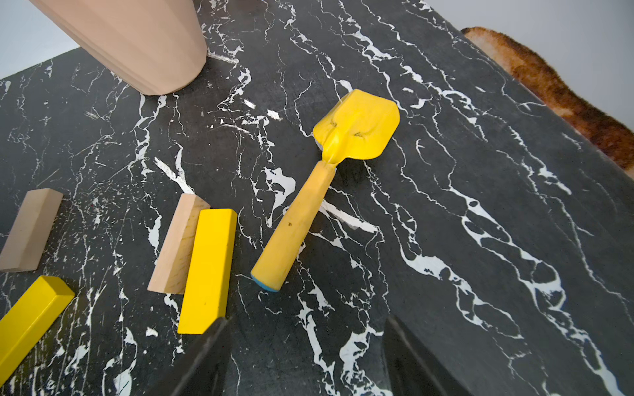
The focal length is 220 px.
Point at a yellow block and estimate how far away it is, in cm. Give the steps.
Pixel: (203, 308)
Edge pixels: (189, 268), (229, 275)
Apparent span = √((229 − 189)² + (275 − 268)²) = 41 px
Actual span ≈ 3.2 cm
Distance = focal length × actual span ÷ apparent span = 220 × 3.2 ÷ 41 = 17.2 cm
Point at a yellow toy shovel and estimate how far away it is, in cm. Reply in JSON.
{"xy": [355, 129], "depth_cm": 18.9}
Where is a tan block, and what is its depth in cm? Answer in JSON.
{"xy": [168, 281], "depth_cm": 16.9}
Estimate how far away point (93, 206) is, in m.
0.231
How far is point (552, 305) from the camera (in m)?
0.152
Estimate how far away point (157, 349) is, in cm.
17.4
